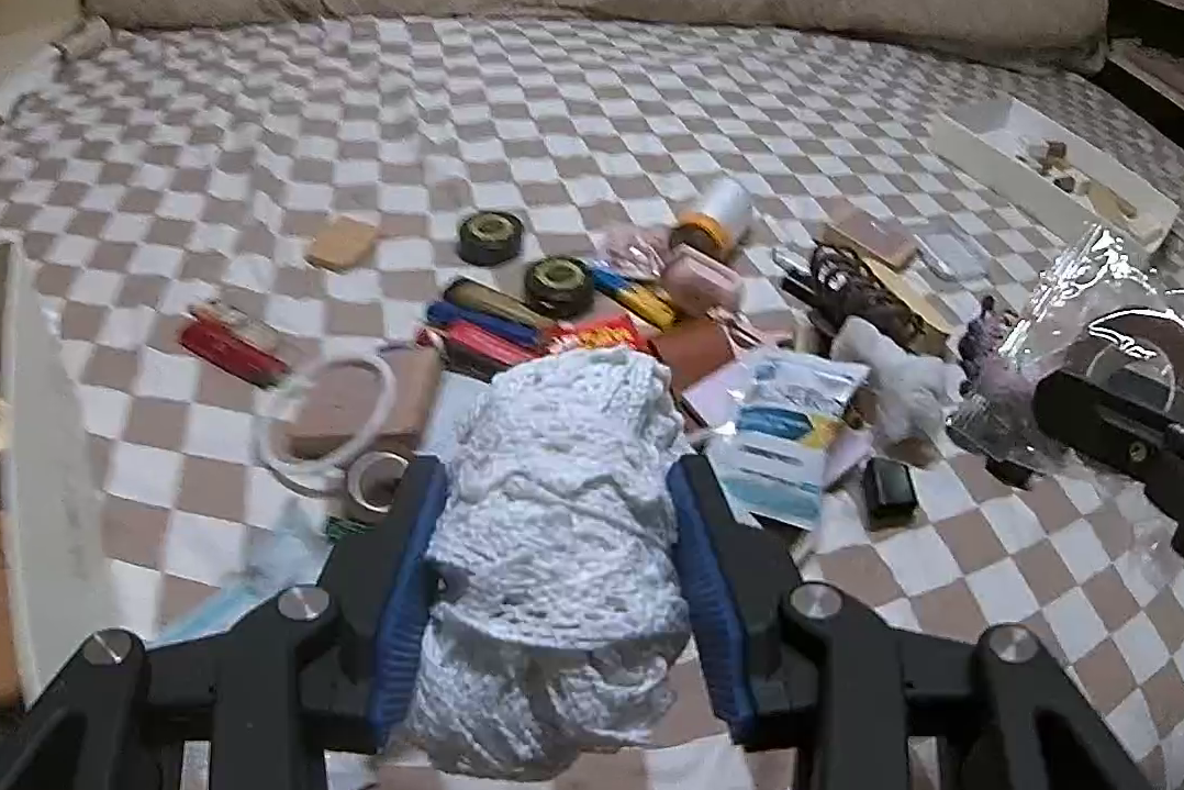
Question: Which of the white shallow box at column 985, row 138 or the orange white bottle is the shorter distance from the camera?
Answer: I'd say the orange white bottle.

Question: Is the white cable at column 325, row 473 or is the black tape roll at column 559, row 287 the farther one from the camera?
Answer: Probably the black tape roll.

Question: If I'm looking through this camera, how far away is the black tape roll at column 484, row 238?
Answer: It's 478 millimetres away.

